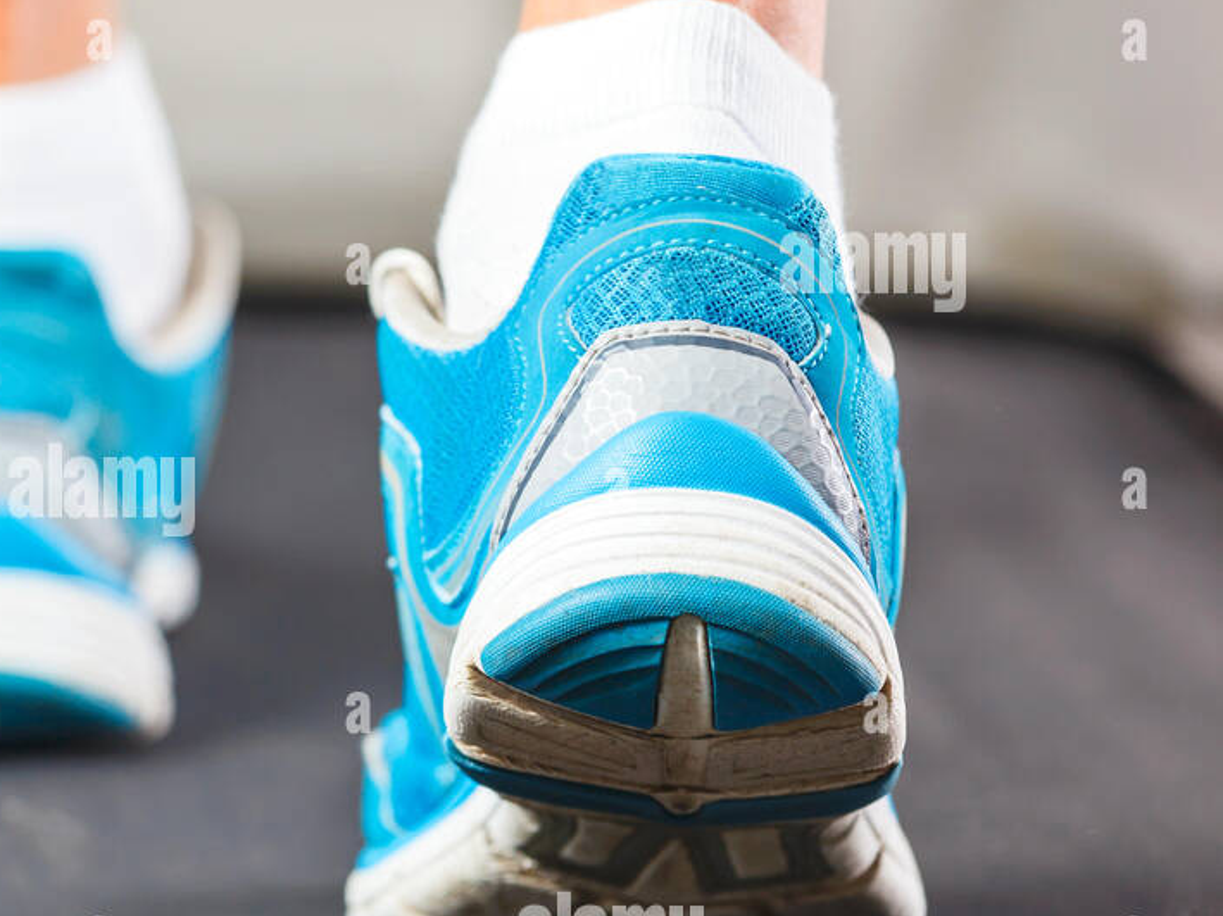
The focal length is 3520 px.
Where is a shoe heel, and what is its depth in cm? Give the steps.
Location: (678, 665)
Edges: (454, 647), (899, 683)
Apparent span = sqrt((899 - 454)**2 + (683 - 647)**2) = 446 px
True span ~ 6.9 cm
Distance from the camera = focal length * true span / apparent span = 3520 * 6.9 / 446 = 54.5 cm
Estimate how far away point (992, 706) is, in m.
0.782
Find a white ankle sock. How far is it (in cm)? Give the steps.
Location: (611, 114)
Edges: (437, 232), (782, 52)
Apparent span = sqrt((782 - 437)**2 + (232 - 52)**2) = 389 px
True span ~ 6.6 cm
Distance from the camera = focal length * true span / apparent span = 3520 * 6.6 / 389 = 59.7 cm
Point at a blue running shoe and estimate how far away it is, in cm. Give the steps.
Location: (640, 580)
Edges: (627, 903), (668, 156)
Apparent span = sqrt((668 - 627)**2 + (903 - 156)**2) = 748 px
True span ~ 12.1 cm
Distance from the camera = focal length * true span / apparent span = 3520 * 12.1 / 748 = 56.9 cm
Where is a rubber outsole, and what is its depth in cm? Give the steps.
Location: (645, 868)
Edges: (354, 878), (923, 887)
Apparent span = sqrt((923 - 354)**2 + (887 - 878)**2) = 569 px
True span ~ 9.8 cm
Distance from the camera = focal length * true span / apparent span = 3520 * 9.8 / 569 = 60.6 cm
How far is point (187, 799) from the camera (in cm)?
72.6
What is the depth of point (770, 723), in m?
0.548
